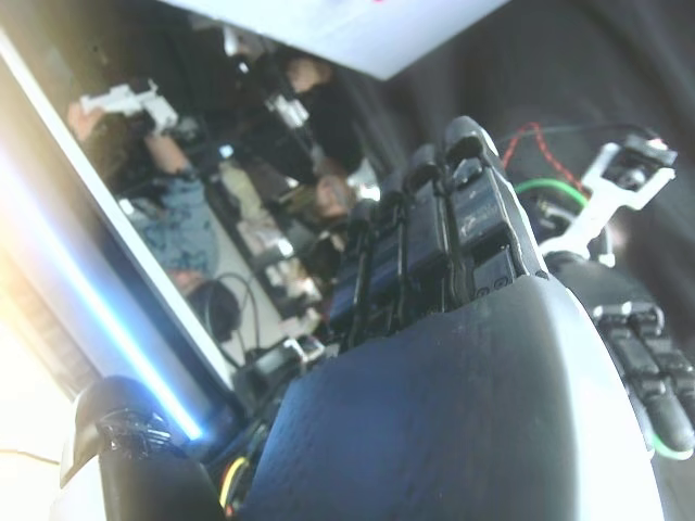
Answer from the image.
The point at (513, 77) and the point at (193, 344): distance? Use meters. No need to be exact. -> Just about 0.76 meters.
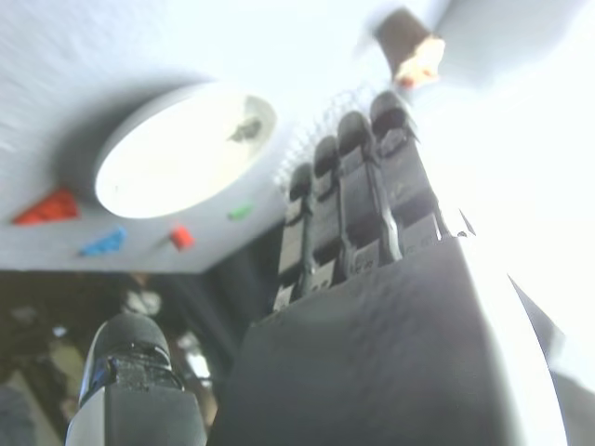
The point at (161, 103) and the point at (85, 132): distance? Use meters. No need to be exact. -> Just about 0.06 meters.
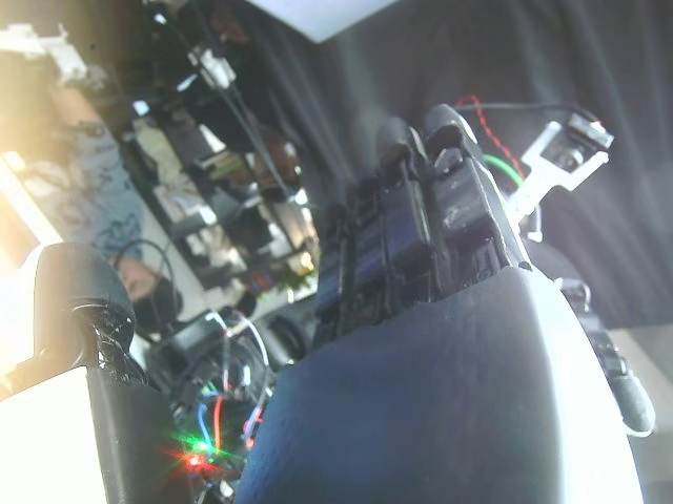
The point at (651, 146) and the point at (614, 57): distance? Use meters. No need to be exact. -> Just about 0.20 meters.
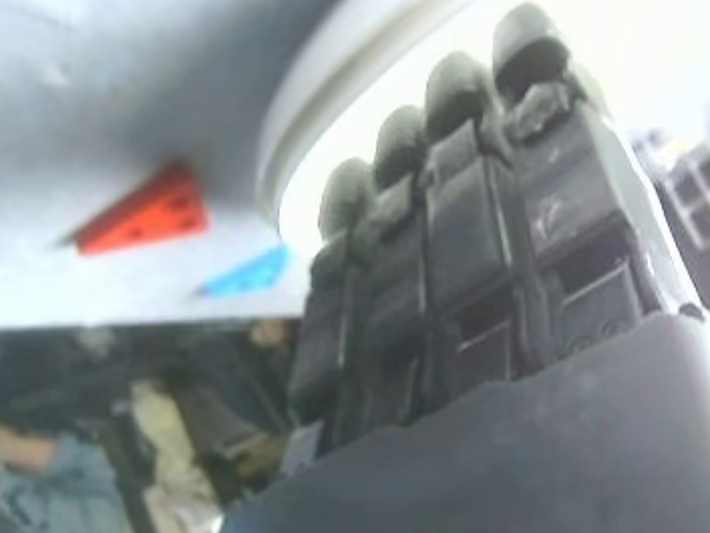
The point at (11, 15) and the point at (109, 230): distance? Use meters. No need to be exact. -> Just about 0.11 meters.
